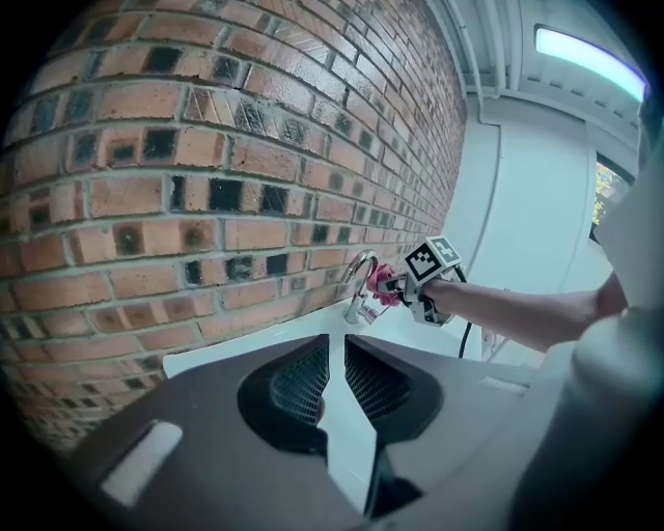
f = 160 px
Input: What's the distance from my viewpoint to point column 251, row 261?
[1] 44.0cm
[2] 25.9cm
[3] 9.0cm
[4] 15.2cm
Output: [2] 25.9cm
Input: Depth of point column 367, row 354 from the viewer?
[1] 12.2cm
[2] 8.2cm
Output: [2] 8.2cm
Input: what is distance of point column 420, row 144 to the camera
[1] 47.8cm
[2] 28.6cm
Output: [1] 47.8cm
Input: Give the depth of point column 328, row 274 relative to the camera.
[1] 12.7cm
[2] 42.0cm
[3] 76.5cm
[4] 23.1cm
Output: [2] 42.0cm
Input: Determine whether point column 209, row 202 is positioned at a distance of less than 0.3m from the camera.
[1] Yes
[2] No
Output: [1] Yes
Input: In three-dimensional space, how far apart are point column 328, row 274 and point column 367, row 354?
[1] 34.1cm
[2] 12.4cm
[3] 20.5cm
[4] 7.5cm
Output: [1] 34.1cm
